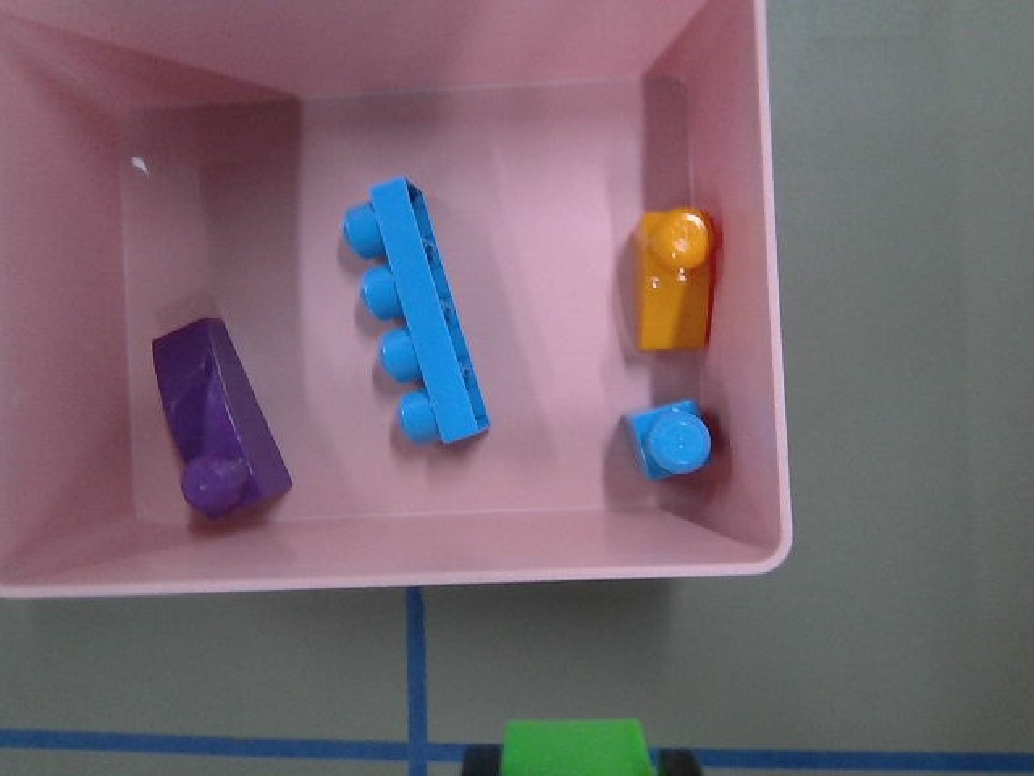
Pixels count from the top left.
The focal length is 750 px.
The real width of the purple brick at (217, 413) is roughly 45 mm.
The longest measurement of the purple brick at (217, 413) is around 97 mm.
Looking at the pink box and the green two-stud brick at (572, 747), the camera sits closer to the green two-stud brick.
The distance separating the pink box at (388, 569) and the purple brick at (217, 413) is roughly 128 mm.
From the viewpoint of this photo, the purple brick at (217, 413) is 361 mm away.
